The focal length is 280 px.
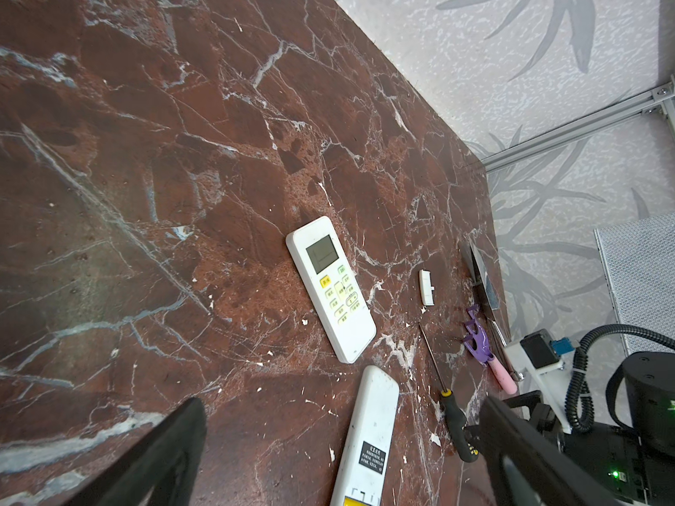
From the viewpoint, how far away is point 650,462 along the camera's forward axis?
24.2 centimetres

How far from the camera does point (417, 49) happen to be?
510mm

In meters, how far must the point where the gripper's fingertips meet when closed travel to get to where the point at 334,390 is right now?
0.192

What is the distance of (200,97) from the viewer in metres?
0.231

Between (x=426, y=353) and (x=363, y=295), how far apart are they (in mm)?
148

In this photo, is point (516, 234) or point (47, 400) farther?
point (516, 234)

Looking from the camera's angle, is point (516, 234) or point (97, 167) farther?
point (516, 234)

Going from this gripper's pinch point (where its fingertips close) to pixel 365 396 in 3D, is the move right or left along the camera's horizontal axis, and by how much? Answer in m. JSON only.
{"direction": "right", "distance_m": 0.028}

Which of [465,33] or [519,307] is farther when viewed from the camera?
[519,307]

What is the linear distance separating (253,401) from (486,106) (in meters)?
0.715

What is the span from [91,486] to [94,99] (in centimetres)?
20.8

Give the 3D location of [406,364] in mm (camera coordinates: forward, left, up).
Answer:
(361, -88, -133)

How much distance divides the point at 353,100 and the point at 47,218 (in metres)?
0.342

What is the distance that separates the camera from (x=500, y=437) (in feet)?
0.268

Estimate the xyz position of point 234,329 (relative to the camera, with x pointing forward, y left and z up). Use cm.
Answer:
(21.6, 7.7, -5.4)

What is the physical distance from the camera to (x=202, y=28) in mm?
245

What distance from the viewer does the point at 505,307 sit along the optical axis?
689 millimetres

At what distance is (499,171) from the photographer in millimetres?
807

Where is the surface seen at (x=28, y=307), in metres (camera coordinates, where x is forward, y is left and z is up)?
(0.146, 0.156, -0.026)

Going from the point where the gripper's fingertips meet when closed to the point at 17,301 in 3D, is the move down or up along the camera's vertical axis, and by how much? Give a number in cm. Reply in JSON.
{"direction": "up", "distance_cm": 2.8}

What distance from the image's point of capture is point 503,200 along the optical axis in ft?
2.589

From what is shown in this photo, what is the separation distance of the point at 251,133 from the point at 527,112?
2.257 feet

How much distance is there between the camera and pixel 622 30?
1.583 feet

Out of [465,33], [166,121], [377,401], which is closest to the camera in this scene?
[166,121]

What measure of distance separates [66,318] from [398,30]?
562 millimetres

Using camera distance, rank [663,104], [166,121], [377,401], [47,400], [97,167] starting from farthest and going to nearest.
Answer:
[663,104] > [377,401] > [166,121] > [97,167] > [47,400]

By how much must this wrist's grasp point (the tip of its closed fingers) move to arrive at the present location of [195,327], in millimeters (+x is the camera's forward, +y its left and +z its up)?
(104, 99, 3)
